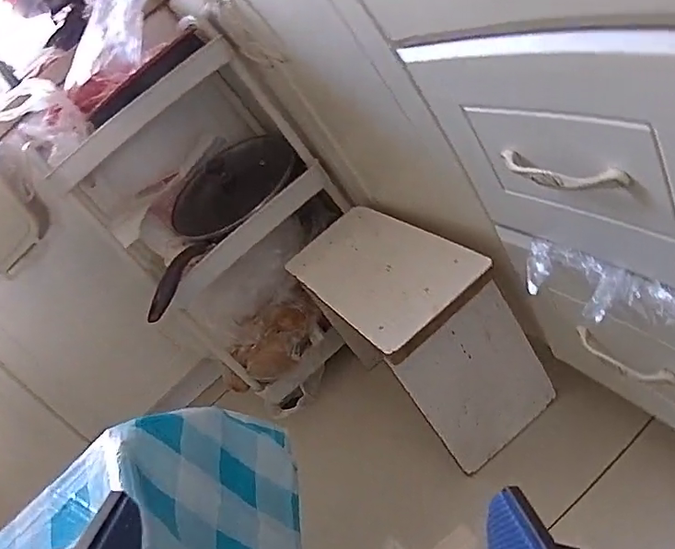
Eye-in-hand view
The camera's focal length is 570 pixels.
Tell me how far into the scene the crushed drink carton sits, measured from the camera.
not in frame
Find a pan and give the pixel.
x=232, y=190
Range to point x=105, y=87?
84.6 cm
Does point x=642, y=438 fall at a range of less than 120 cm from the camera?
yes
